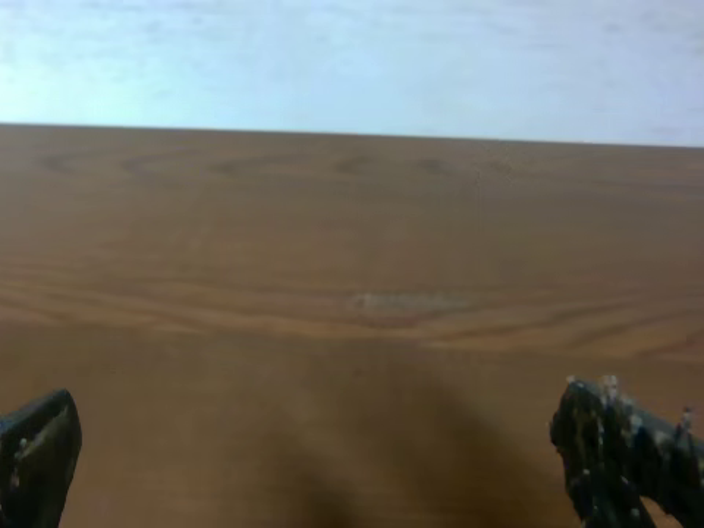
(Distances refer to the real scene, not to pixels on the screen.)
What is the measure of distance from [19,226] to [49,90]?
250mm

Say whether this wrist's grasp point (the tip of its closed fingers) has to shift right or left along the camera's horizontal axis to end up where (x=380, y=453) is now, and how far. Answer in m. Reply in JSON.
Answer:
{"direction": "right", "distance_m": 0.024}

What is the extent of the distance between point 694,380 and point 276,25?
1.626 feet

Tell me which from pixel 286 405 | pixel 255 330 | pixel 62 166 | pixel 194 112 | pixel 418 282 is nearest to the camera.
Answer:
pixel 286 405

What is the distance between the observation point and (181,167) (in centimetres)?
50.4

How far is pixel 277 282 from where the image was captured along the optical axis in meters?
0.368

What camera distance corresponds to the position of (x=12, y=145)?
1.716ft

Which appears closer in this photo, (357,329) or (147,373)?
(147,373)

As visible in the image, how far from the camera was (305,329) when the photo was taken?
0.330 m

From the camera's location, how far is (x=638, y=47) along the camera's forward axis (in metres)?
0.540

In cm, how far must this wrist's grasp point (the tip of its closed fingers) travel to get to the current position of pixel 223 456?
18.2

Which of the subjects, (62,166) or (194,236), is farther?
(62,166)

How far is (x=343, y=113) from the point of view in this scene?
0.584 metres

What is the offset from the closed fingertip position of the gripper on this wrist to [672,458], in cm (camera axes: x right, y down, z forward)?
(5.3, -0.8, -2.5)

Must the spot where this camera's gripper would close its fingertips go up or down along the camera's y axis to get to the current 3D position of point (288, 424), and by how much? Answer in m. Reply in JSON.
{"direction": "down", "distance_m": 0.057}

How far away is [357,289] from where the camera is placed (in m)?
0.366

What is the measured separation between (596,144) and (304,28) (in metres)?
0.377

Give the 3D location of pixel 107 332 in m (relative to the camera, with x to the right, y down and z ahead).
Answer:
(-0.168, 0.047, 0.313)

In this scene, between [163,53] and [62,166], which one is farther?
[163,53]

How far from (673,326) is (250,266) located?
12.32 inches

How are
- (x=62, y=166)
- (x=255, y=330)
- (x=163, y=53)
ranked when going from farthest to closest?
(x=163, y=53)
(x=62, y=166)
(x=255, y=330)

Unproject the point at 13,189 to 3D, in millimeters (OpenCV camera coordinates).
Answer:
(-342, -75, 448)

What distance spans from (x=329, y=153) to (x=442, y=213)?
164 millimetres

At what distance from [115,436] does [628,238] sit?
0.440m

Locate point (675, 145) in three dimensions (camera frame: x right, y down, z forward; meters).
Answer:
(0.390, -0.143, 0.610)

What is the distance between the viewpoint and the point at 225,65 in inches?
21.41

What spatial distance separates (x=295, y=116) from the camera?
58.6 cm
